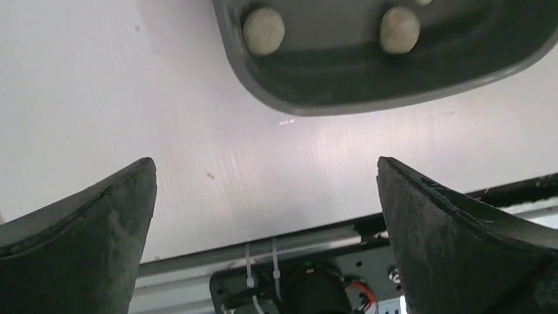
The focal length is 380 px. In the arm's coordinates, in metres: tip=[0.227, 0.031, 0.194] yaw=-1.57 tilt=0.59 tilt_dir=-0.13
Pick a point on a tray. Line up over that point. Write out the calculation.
Tray: at (505, 3)
Where the gripper would land: (253, 97)
Offset right in the image: about 0.212 m
Offset up in the image: about 0.061 m
Image right, in the arm's axes = (cos(yaw), sin(yaw)) = (cos(-1.57), sin(-1.57)) = (0.001, -1.000)
Image up, in the arm's axes = (-sin(yaw), cos(yaw)) = (1.000, 0.001)
Move = offset right * image right + offset up * image up = 0.212 * (0.001, -1.000) + 0.061 * (1.000, 0.001) = (0.061, -0.212) m
Goal = tip + move = (0.227, 0.031) + (0.061, -0.212) = (0.288, -0.181) m
Distance to move = sqrt(0.061^2 + (-0.212)^2) = 0.221 m
Lined up before moving (within 0.02 m)? 0.221 >= 0.02, so no
